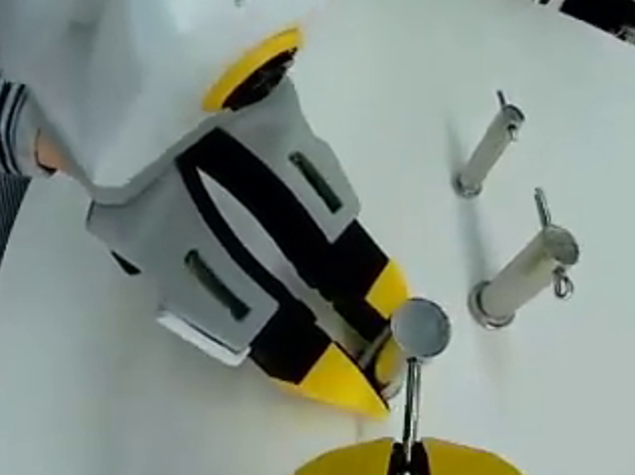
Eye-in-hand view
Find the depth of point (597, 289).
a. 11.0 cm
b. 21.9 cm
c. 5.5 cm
b
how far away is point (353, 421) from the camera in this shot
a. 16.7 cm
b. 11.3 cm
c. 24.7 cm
a
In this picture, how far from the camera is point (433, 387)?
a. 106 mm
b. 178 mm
b
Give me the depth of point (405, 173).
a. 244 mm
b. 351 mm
a
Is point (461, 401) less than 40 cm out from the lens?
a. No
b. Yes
b
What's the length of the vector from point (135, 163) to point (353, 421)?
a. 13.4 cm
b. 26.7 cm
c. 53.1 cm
a
